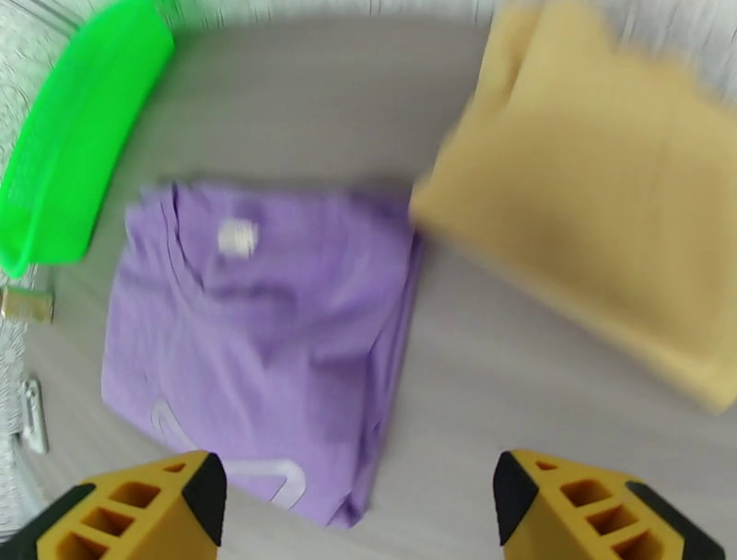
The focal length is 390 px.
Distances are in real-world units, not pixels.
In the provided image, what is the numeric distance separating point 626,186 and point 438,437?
172 millimetres

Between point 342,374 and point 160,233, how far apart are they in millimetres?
202

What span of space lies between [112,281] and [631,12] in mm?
521

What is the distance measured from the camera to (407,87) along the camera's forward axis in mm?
251

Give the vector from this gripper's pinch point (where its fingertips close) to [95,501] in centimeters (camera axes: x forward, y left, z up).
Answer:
(-3.6, 5.9, 0.4)

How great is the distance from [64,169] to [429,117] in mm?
341

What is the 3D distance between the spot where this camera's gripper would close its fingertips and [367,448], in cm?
13.2

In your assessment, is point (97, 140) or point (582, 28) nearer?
point (582, 28)

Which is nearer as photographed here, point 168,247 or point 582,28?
point 582,28

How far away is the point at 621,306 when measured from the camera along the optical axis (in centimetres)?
15.4

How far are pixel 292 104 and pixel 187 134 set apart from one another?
119 millimetres

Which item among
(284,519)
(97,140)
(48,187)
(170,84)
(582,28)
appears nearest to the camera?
(582,28)

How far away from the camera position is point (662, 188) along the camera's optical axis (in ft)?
0.49

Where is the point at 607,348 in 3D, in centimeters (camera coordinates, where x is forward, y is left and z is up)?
(18.5, -13.6, -3.6)

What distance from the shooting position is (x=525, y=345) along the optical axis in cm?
20.2

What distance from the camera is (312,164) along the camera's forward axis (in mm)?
265

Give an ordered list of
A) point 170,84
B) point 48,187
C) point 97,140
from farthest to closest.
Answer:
point 170,84 > point 97,140 > point 48,187

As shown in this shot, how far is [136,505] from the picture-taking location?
66 millimetres

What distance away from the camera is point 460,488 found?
200mm

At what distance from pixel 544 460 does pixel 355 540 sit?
191 millimetres

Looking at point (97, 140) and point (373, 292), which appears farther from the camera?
point (97, 140)

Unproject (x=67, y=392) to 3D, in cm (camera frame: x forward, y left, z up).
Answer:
(34.4, 36.3, -13.2)

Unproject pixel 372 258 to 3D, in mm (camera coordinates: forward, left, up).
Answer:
(226, -3, 15)

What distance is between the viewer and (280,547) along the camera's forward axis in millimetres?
229

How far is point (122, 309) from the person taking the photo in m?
0.30

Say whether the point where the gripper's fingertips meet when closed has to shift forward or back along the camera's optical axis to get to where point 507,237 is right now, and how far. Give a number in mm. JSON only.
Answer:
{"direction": "forward", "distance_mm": 81}

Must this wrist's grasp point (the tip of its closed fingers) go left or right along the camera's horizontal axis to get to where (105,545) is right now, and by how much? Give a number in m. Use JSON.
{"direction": "left", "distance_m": 0.049}
